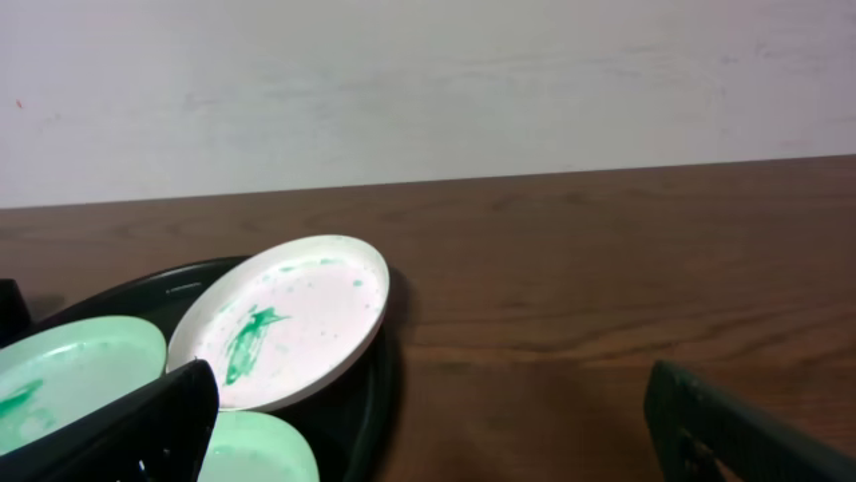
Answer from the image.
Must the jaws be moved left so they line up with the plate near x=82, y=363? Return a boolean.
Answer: true
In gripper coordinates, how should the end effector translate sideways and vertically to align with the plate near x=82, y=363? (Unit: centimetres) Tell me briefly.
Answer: You'd move 28.4 cm to the left and 17.0 cm down.
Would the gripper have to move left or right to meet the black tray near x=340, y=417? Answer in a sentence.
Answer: To bring the tool in line with the black tray, nudge it left.
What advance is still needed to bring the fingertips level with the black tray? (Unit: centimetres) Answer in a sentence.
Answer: Ignoring sideways offset, the black tray is ahead of the fingertips along the approach axis by 14.1 cm.
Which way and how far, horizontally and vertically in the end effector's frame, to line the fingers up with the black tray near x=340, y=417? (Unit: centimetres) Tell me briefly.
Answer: Move 5.7 cm to the left and 15.6 cm down.
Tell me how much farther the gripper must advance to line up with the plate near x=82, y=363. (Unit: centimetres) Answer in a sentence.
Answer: The plate near x=82, y=363 lies ahead of the gripper tips, along the gripper axis, by 20.6 cm.
